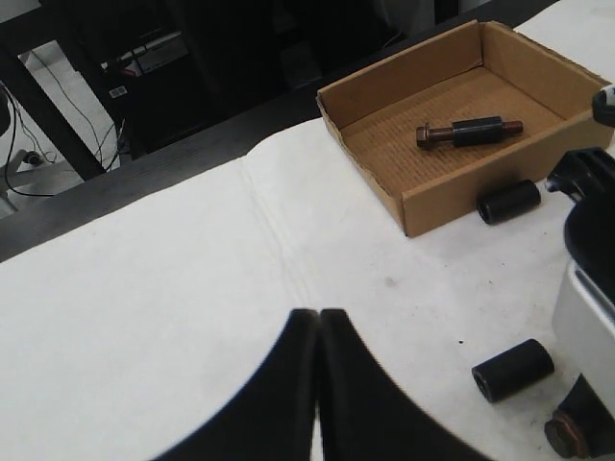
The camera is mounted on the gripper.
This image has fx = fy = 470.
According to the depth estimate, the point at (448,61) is 41.7 cm from the camera.
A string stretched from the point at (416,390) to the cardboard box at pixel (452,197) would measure 12.1 cm.
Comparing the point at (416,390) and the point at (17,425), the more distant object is the point at (17,425).
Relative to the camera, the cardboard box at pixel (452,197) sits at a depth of 30.3 cm.
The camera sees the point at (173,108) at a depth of 159.1 cm.
